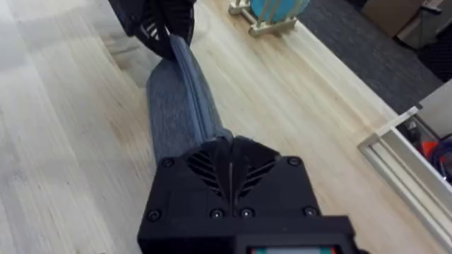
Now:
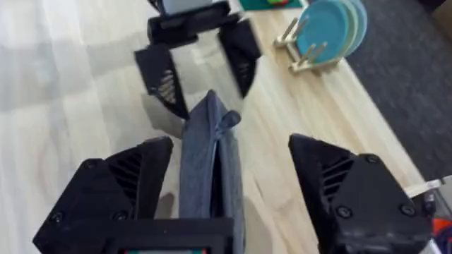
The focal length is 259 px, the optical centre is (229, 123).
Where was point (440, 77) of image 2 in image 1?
[382, 62]
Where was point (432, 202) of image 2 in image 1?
[415, 128]
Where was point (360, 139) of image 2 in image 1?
[333, 87]
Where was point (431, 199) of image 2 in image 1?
[414, 125]
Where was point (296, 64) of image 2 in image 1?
[254, 25]
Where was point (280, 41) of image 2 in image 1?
[234, 6]
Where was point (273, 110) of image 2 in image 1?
[241, 69]
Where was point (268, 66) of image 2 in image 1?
[227, 31]
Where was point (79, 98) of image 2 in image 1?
[13, 73]
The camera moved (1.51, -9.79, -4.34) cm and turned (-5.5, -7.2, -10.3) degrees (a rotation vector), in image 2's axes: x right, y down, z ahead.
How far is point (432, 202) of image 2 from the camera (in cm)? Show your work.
In image 1: (415, 128)
Lens distortion: small
With the camera's turn undone = (415, 128) rotated by (5.5, 7.2, 10.3) degrees = (466, 142)
Parallax in y = 142 − 202 = -60 px
Pixels from centre = 142 − 123 = 19 px
Depth = (focal length × move down − pixels from centre × move ahead) ÷ parallax = (259 × (-9.79) − 19 × (-4.34)) ÷ (-60) = (-2535.61 − (-82.46)) ÷ (-60) = -2453.15 ÷ (-60) = 40.9 cm
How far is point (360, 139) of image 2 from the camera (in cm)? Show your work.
In image 1: (333, 87)
Lens distortion: small
With the camera's turn undone = (333, 87) rotated by (5.5, 7.2, 10.3) degrees = (382, 82)
Parallax in y = 82 − 139 = -57 px
Pixels from centre = 82 − 123 = -41 px
Depth = (focal length × move down − pixels from centre × move ahead) ÷ parallax = (259 × (-9.79) − (-41) × (-4.34)) ÷ (-57) = (-2535.61 − 177.94) ÷ (-57) = -2713.55 ÷ (-57) = 47.6 cm
